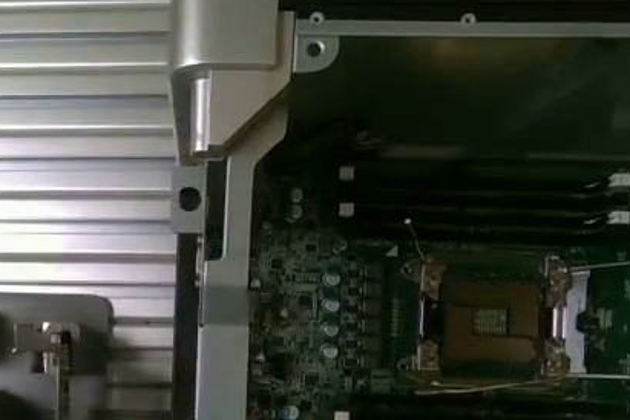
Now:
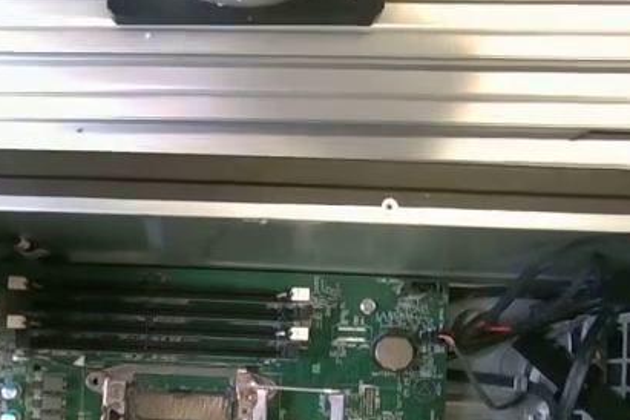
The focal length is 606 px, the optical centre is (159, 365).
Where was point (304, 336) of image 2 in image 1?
[625, 220]
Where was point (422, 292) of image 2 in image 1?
out of view
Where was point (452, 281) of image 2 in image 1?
out of view
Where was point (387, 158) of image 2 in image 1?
out of view
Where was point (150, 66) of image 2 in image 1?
out of view
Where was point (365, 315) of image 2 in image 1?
out of view
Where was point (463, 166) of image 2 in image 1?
out of view
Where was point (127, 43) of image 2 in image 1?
out of view
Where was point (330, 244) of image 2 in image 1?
out of view
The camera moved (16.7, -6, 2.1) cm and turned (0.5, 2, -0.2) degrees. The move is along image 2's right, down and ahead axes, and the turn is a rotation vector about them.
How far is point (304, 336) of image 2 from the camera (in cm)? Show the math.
Match in image 1: (625, 220)
Lens distortion: too large to triangulate
Depth by eye ≈ 31.0 cm
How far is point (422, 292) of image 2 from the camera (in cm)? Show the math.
Match in image 1: out of view, so can't triangulate
Depth by eye ≈ 32.7 cm
